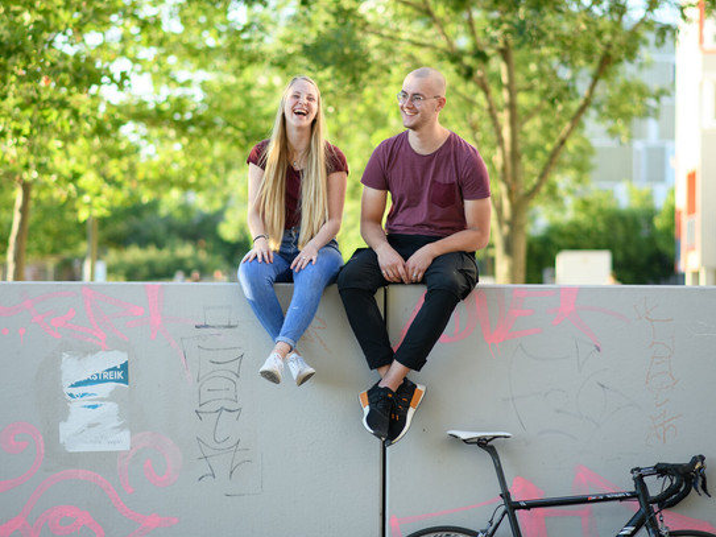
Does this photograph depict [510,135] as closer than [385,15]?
Yes

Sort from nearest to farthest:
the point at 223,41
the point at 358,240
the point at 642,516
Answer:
the point at 642,516 → the point at 223,41 → the point at 358,240

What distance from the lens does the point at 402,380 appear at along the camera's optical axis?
17.0ft

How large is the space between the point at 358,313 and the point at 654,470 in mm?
1411

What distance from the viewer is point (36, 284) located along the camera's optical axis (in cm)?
540

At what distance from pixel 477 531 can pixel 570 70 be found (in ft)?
44.5

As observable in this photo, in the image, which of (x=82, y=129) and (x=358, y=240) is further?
(x=358, y=240)

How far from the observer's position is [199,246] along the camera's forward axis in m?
77.2

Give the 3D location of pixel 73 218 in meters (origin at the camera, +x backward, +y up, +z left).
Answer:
(-44.10, 1.84, 10.41)

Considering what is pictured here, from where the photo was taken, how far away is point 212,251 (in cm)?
7945

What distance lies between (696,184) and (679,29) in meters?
26.7

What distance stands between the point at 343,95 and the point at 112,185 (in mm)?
6226

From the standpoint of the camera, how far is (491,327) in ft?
17.5

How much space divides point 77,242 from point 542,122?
28823mm

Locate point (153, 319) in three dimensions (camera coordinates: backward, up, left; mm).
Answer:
(-5368, -229, 910)

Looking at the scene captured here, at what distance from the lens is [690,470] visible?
5034 mm

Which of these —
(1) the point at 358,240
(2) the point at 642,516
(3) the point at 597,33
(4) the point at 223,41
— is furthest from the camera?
(1) the point at 358,240

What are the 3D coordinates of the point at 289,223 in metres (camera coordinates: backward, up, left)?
(-5.65, 0.21, 0.32)

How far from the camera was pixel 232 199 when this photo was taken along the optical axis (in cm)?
4460

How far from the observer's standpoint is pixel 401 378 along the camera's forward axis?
510 cm

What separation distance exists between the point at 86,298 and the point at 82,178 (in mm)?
15816

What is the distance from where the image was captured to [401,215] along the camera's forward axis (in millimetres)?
5470

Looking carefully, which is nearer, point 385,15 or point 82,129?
point 82,129
